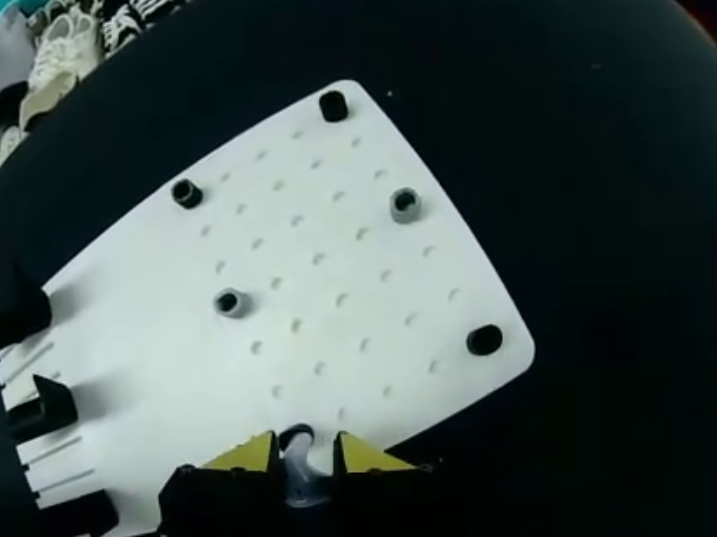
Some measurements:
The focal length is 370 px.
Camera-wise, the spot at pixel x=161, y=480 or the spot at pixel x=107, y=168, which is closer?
the spot at pixel x=161, y=480
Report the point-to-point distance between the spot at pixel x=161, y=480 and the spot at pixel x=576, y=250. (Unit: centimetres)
roughly 22.0 cm
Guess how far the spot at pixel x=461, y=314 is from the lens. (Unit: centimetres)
roughly 13.9 cm
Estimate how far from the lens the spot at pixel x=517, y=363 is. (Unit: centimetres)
roughly 13.3 cm
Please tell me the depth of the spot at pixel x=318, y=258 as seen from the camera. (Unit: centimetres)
roughly 15.0 cm
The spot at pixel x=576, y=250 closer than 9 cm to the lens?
no
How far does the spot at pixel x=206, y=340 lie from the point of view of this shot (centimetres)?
roughly 14.6 cm
